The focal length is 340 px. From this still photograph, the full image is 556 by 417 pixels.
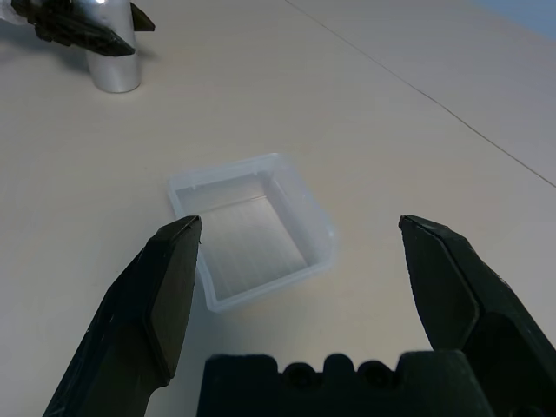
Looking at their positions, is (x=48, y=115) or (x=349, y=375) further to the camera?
(x=48, y=115)

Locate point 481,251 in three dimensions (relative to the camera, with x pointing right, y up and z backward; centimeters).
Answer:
(19.5, -3.9, -31.8)

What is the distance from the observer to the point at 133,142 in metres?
0.34

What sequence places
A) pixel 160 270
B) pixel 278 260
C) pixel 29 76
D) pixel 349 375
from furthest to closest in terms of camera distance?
pixel 29 76 > pixel 278 260 > pixel 160 270 > pixel 349 375

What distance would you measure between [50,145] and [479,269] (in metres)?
0.36

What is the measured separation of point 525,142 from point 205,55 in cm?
46.4

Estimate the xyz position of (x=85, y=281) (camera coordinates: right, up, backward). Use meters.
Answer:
(-0.131, -0.051, -0.238)

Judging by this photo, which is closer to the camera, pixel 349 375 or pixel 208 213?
pixel 349 375

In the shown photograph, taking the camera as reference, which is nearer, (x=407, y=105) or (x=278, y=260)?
(x=278, y=260)

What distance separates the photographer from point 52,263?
0.24 metres

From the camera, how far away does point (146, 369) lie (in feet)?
0.27

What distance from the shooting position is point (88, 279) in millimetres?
239

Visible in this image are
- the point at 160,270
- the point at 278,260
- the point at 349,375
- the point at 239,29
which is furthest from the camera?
the point at 239,29

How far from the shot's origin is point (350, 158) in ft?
1.24

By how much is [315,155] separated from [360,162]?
0.164 ft

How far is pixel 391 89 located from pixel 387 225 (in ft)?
0.91

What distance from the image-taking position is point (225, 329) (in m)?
0.23

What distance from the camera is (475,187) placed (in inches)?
14.99

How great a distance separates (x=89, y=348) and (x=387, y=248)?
0.27 meters

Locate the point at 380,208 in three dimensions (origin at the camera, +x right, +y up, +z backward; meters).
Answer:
(0.104, 0.000, -0.332)

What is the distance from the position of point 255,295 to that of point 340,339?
0.07 meters

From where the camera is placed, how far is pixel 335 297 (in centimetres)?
26.2

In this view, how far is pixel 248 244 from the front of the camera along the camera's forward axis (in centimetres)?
28.0
